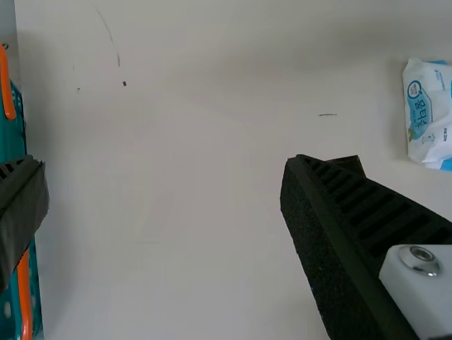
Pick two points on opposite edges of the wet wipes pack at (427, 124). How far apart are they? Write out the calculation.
True size ~ 12.1 cm
Edges: (427, 62), (427, 167)
Apparent size = 167 - 62 = 105 px
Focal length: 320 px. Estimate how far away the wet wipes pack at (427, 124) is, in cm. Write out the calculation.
Distance from the camera = focal length * true size / apparent size = 320 * 12.1 / 105 = 36.9 cm
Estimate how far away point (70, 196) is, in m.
0.365
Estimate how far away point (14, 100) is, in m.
0.353
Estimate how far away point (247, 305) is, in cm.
33.2
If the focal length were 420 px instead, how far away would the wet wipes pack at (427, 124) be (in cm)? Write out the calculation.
Distance from the camera = focal length * true size / apparent size = 420 * 12.1 / 105 = 48.4 cm
